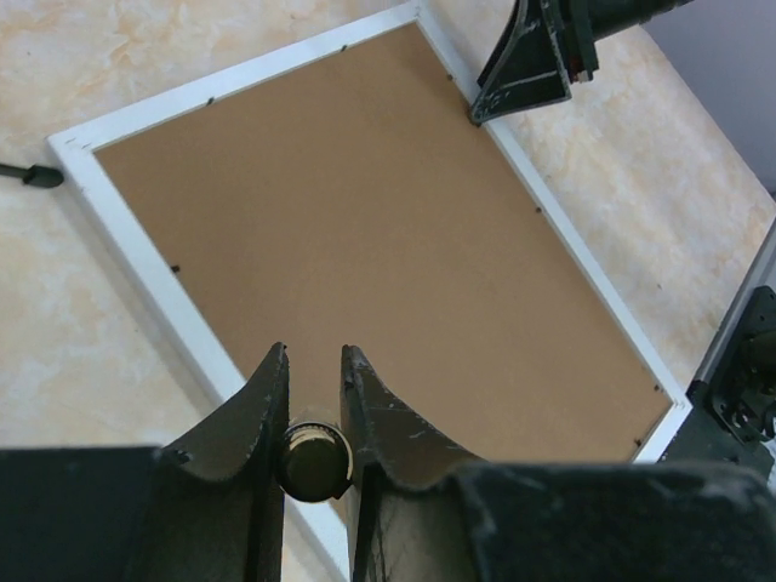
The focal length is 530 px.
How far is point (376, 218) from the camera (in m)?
0.41
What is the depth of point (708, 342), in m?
0.54
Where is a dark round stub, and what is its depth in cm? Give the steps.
Position in the image: (314, 469)
Opposite edges: (314, 422), (314, 501)
Apparent span = 501 - 422 = 79 px
True span ≈ 1.5 cm
Depth = focal length * true span / apparent span = 530 * 1.5 / 79 = 10.1 cm
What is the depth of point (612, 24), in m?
0.39
